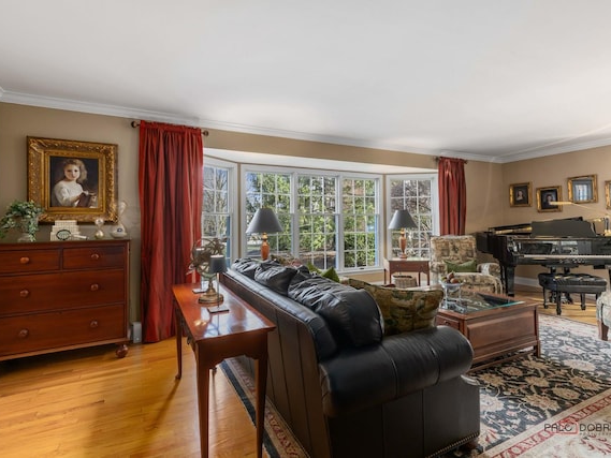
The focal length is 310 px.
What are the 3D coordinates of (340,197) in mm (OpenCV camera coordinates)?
(595, -525, 5308)

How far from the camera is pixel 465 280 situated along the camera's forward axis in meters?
4.09

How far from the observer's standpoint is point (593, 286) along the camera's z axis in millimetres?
3957

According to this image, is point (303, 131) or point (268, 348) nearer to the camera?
point (268, 348)

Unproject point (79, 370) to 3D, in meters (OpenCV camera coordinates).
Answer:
(-1.94, 1.22, 2.70)

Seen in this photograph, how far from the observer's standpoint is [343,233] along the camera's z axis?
5320mm

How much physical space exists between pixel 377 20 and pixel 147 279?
3.17 metres

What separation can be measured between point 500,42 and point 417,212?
12.1 ft

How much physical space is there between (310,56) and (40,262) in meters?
2.80

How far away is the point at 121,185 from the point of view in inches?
133

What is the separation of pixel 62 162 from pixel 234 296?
2.40 m

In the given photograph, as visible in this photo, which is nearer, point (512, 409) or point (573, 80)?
point (512, 409)

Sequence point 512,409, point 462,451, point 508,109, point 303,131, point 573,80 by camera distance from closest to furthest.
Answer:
point 462,451 → point 512,409 → point 573,80 → point 508,109 → point 303,131

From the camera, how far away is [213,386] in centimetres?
240

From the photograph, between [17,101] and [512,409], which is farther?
[17,101]

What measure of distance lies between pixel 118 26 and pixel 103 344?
8.97ft

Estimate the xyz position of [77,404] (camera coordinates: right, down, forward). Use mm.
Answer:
(-1585, 1226, 2183)

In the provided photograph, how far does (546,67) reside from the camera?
2.60 metres

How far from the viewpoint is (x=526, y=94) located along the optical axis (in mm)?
3156

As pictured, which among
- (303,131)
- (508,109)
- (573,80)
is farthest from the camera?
(303,131)

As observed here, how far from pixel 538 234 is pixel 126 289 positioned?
5.58 m

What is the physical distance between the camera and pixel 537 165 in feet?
18.4

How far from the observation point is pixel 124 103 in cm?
321
